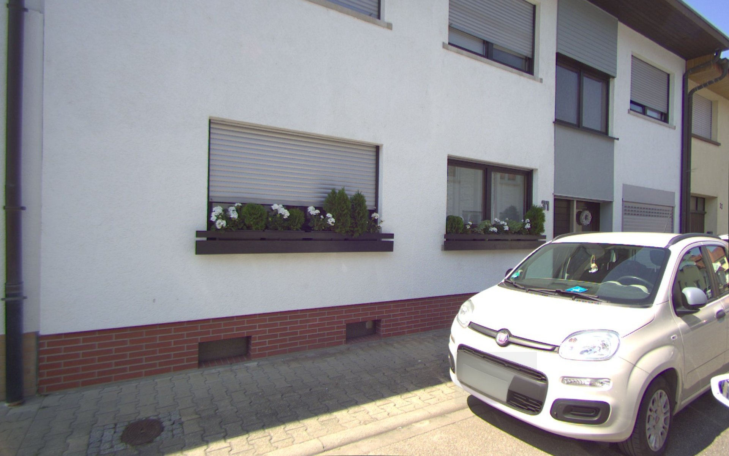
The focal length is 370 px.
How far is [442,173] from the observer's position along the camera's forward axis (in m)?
5.65

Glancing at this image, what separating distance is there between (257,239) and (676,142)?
438 inches

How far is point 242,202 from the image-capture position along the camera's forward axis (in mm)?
4131

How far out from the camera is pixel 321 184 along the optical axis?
15.6 ft

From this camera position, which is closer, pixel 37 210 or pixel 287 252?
pixel 37 210

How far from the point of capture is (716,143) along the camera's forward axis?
37.2ft

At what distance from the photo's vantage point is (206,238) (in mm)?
3920

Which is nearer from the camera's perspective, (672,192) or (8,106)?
(8,106)

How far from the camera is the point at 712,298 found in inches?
132

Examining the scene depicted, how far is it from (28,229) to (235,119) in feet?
6.82

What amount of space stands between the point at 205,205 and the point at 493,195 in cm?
499

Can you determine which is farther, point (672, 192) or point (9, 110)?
point (672, 192)

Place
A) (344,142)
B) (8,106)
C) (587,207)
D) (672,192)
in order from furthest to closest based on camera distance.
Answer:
(672,192)
(587,207)
(344,142)
(8,106)

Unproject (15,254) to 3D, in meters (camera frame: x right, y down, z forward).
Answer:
(-2.96, 0.19, 3.14)

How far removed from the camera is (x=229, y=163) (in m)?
4.13

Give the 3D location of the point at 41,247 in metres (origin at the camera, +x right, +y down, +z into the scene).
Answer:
(-2.79, 0.14, 3.21)

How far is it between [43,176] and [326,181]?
110 inches

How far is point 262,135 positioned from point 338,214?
125 centimetres

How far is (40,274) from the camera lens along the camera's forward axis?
3.20 m

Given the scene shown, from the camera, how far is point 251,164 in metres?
4.27

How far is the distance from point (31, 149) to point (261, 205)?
216cm

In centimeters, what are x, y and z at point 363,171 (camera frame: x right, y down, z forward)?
(-5, -76, 503)

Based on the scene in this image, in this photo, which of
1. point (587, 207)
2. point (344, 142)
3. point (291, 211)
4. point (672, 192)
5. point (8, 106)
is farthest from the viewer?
point (672, 192)
